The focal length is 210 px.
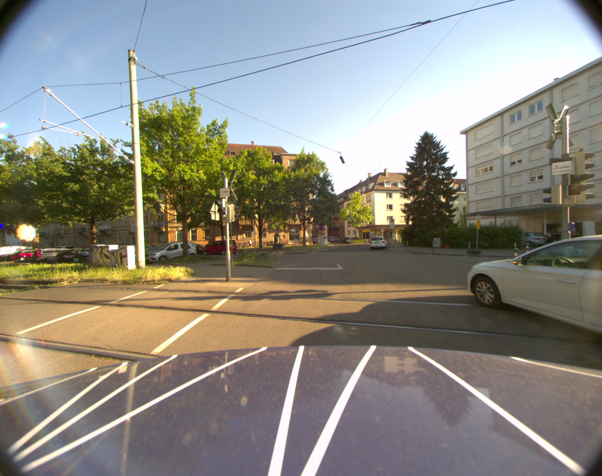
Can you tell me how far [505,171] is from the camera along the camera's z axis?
30770 mm

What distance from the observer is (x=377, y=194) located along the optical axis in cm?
4941

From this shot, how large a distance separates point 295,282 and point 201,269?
7.20 meters

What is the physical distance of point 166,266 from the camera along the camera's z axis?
15.2 metres

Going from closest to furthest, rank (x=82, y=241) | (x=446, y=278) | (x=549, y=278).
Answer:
(x=549, y=278)
(x=446, y=278)
(x=82, y=241)

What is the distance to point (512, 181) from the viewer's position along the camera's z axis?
1179 inches

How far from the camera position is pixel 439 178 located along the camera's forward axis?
88.0 ft

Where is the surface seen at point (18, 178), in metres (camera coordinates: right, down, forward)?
(-26.16, -5.72, 19.47)

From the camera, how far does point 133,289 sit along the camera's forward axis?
7.56 metres

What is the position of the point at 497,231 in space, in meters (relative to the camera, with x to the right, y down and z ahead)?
(18.34, -0.79, 19.81)

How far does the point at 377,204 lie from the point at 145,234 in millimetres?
49964

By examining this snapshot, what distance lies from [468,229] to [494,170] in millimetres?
18828

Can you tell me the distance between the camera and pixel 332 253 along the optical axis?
22.3m

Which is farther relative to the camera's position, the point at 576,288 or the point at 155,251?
the point at 155,251

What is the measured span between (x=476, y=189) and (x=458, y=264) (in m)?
32.8

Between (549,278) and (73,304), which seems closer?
(549,278)

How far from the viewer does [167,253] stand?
17341 millimetres

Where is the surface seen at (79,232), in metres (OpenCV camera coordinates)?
(-51.87, -1.82, 49.13)

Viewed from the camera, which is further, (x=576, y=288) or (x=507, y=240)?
(x=507, y=240)

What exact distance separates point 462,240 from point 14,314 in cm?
2868

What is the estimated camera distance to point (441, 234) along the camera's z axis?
2322 centimetres

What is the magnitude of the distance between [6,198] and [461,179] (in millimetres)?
82356

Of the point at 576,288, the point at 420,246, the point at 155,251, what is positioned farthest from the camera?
the point at 420,246
